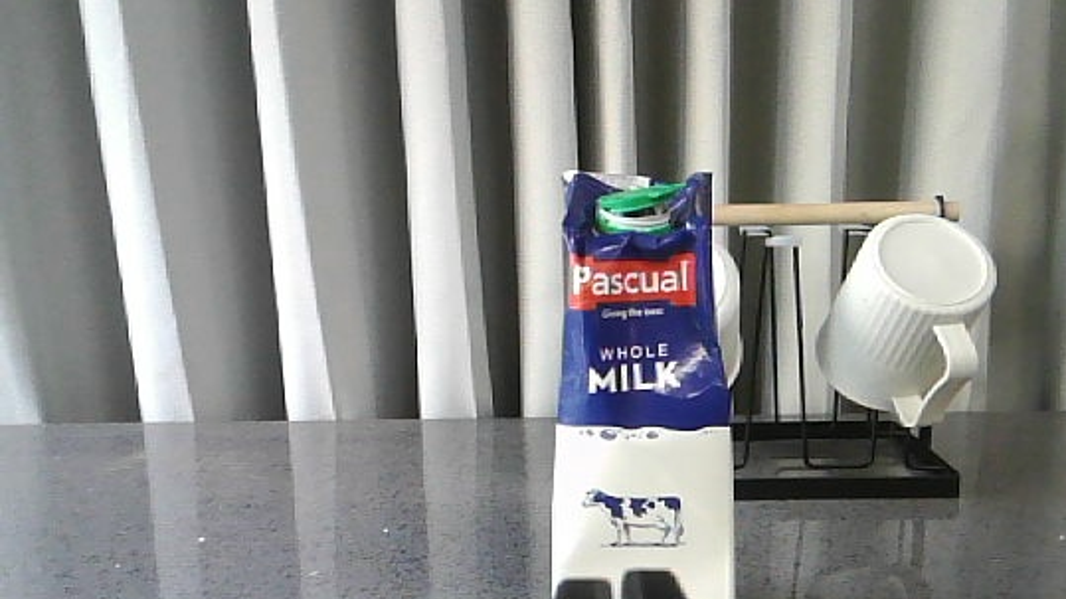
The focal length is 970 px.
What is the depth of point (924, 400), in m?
0.554
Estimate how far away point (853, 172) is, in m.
0.780
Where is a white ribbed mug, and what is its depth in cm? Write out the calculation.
Pixel: (894, 341)
Endpoints: (870, 406), (959, 228)
Apparent span = sqrt((959 - 870)**2 + (406 - 228)**2) = 199 px
Real span ~ 11.7 cm
Distance from the camera = focal length * real span / apparent span = 970 * 11.7 / 199 = 57.0 cm
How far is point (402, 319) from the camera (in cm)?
80.3
